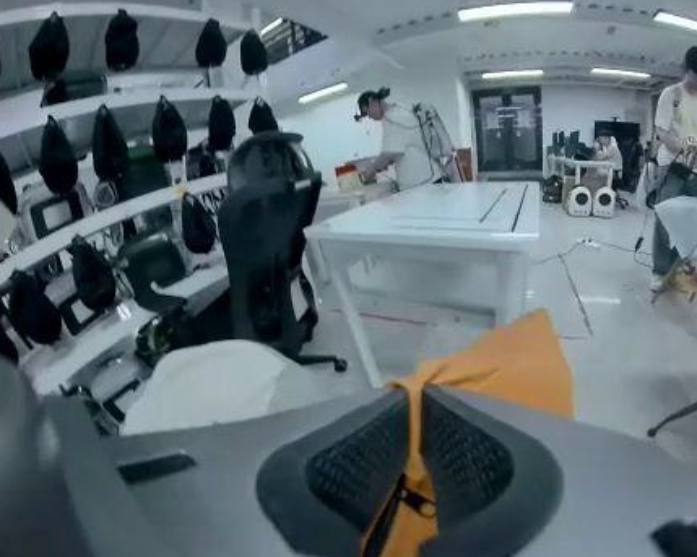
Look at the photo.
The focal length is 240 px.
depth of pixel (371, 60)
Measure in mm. 3520 mm, roughly.
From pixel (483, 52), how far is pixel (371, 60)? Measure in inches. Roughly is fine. approx 84 in
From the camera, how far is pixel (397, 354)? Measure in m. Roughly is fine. The camera is 1.26 m from pixel (397, 354).
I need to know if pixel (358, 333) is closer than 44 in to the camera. Yes.
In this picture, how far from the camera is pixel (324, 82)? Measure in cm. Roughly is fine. It's roughly 403 cm from the lens.
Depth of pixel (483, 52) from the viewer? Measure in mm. Somewhere near 3066 mm.
